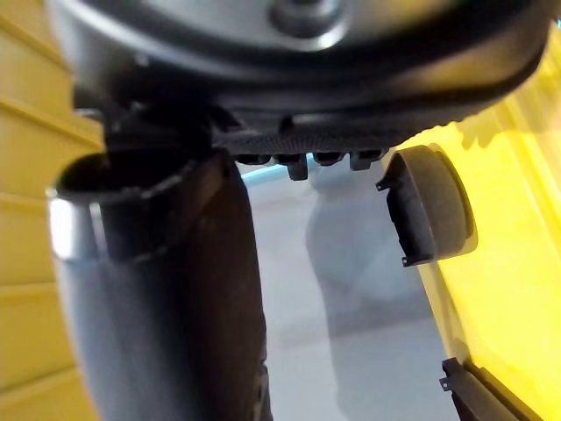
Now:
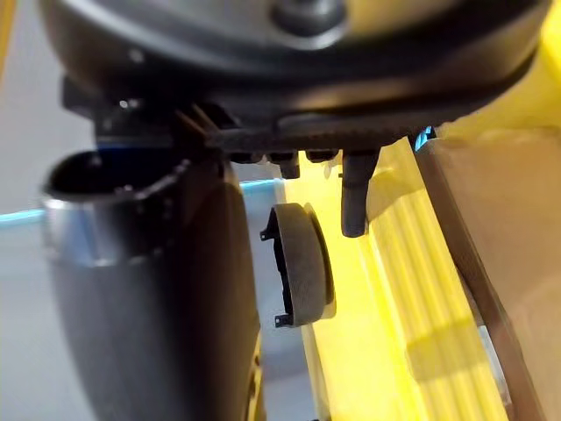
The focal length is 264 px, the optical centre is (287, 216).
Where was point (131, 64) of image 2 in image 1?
on the gripper
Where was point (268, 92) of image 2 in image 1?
on the gripper
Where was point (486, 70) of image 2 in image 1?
on the gripper
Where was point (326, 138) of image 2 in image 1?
on the gripper
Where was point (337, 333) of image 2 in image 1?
[504, 270]
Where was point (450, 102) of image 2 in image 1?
on the gripper
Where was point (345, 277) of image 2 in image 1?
[530, 203]
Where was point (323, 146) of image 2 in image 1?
on the gripper
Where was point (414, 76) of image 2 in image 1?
on the gripper
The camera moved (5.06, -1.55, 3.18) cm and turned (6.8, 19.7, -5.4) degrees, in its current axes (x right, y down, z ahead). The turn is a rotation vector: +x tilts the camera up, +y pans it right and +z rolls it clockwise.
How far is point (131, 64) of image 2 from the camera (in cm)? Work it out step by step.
Same point in image 1: it moves with the camera, so can't triangulate
Depth ≈ 4.6 cm
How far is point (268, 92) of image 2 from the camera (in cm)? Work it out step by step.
Same point in image 1: it moves with the camera, so can't triangulate
Depth ≈ 5.0 cm
